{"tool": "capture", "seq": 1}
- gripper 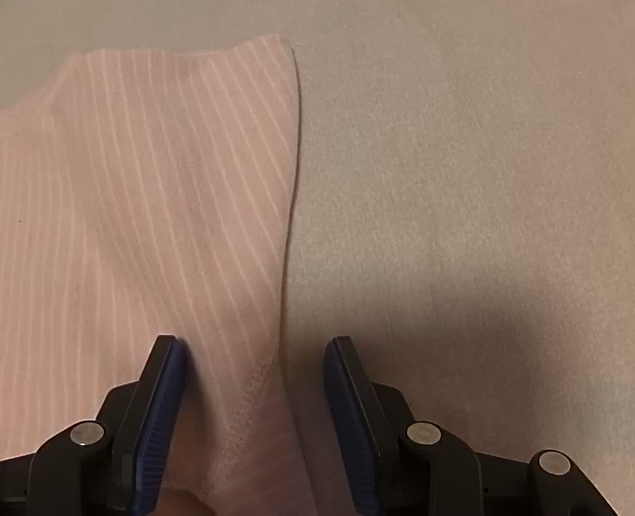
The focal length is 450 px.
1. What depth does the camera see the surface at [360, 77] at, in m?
~0.152 metres
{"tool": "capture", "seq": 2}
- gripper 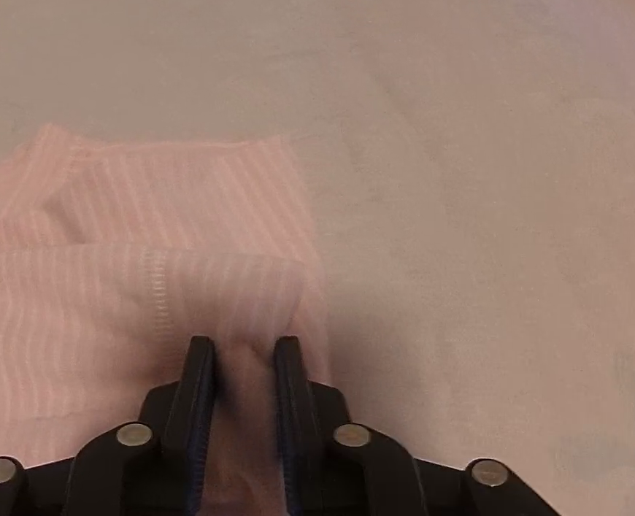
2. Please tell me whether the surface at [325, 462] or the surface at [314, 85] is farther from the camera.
the surface at [314, 85]
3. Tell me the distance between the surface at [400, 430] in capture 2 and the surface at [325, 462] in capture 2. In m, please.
~0.073 metres
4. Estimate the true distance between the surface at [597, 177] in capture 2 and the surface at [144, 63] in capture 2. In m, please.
~0.245 metres
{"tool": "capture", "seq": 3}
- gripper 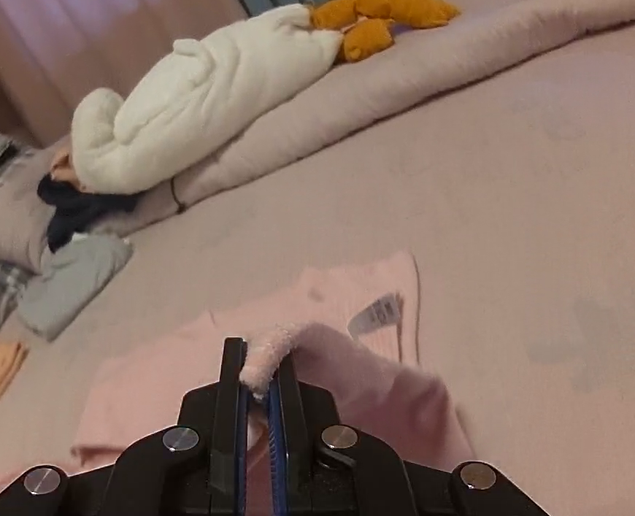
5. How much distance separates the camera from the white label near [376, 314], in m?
~0.377 metres
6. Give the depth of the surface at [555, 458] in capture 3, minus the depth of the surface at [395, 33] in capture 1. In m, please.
0.064 metres
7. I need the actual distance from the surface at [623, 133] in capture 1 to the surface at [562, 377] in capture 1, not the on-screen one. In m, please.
~0.088 metres
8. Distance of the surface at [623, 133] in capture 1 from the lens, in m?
~0.126 metres
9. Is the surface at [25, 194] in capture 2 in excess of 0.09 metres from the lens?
yes
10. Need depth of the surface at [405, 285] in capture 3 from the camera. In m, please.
~0.395 metres
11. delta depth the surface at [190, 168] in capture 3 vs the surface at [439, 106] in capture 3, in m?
~0.149 metres
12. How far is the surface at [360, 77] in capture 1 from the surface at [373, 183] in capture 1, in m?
~0.047 metres
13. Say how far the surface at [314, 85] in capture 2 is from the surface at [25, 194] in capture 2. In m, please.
~0.143 metres
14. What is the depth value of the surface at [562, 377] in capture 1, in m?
~0.099 metres
